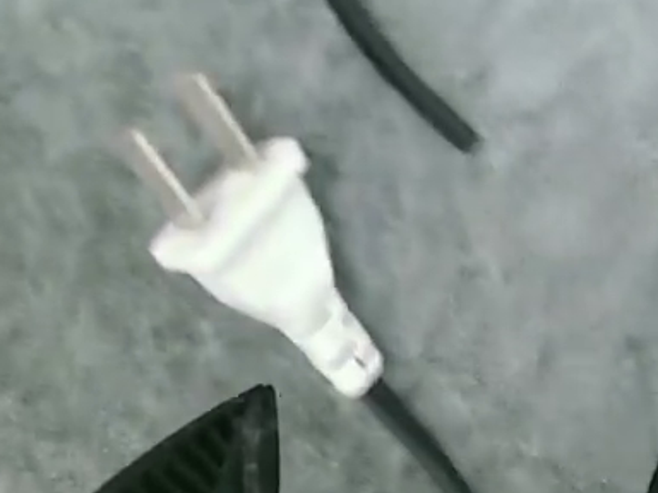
What's the range from the camera to the two-prong plug @ (261, 255) in millimeters? Answer in a sentence. The depth is 115 mm.
Which one's nearer, the spot at (504, 427) or the spot at (211, 202)? Tell me briefly. Closer: the spot at (211, 202)
What depth does the camera see the spot at (415, 411) at in millimeters? Answer in a sentence. That's 139 mm.
For this photo, is the spot at (564, 98) or the spot at (470, 413) closer to the camera? Answer in a sentence. The spot at (564, 98) is closer.
Q: distance between the two-prong plug @ (261, 255) and the spot at (504, 427) in millimeters? Tell me briefly. About 58 mm.
The spot at (211, 202) to the spot at (564, 98), how far in millimeters? Tell me briefly. Around 53 mm.
Is distance camera to the spot at (643, 312) smaller than 50 mm? no
How far is the spot at (475, 409) from me, looking through this camera in millimeters? Tell me briefly. Roughly 139 mm from the viewpoint.
